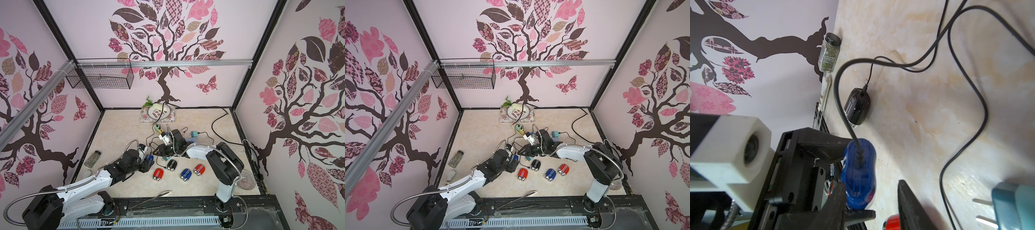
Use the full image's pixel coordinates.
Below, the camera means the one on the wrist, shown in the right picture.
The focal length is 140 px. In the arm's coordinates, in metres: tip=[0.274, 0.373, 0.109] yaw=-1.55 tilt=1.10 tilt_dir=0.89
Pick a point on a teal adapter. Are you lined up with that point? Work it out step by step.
Teal adapter: pixel (1032, 209)
Going straight down, the gripper lands at: (947, 169)
Gap right in the picture ≈ 0.063 m
Gap up in the picture ≈ -0.005 m
Picture right, in the arm's axes = (cos(yaw), sin(yaw)) = (cos(-1.55), sin(-1.55)) = (0.021, -1.000)
Picture up, in the arm's axes = (-sin(yaw), cos(yaw)) = (1.000, 0.021)
Move = gap right × picture right + gap up × picture up = 0.063 × (0.021, -1.000) + (-0.005) × (1.000, 0.021) = (-0.004, -0.063) m
New position = tip + move = (0.274, 0.373) + (-0.004, -0.063) = (0.270, 0.310) m
Distance to move = √((-0.004)² + (-0.063)²) = 0.063 m
Lined up (within 0.02 m)? 0.063 ≥ 0.02, so no
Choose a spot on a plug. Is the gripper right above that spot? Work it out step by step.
Plug: pixel (859, 158)
Going straight down, the gripper lands at: (947, 169)
Gap right in the picture ≈ -0.024 m
Gap up in the picture ≈ 0.015 m
Picture right, in the arm's axes = (cos(yaw), sin(yaw)) = (cos(-1.55), sin(-1.55)) = (0.021, -1.000)
Picture up, in the arm's axes = (-sin(yaw), cos(yaw)) = (1.000, 0.021)
Move = gap right × picture right + gap up × picture up = -0.024 × (0.021, -1.000) + 0.015 × (1.000, 0.021) = (0.014, 0.024) m
New position = tip + move = (0.274, 0.373) + (0.014, 0.024) = (0.288, 0.397) m
Distance to move = √(0.014² + 0.024²) = 0.028 m
Lined up (within 0.02 m)? 0.028 ≥ 0.02, so no
